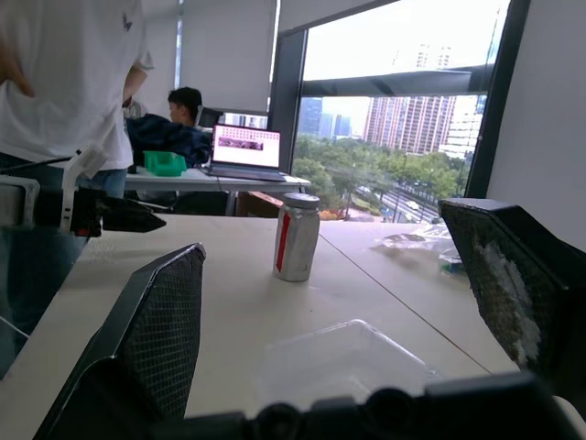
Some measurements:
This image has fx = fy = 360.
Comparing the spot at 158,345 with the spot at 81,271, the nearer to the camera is the spot at 158,345.
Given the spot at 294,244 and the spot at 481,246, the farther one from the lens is the spot at 294,244.
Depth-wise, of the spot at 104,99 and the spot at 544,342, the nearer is the spot at 544,342.
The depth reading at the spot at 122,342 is 61 millimeters.
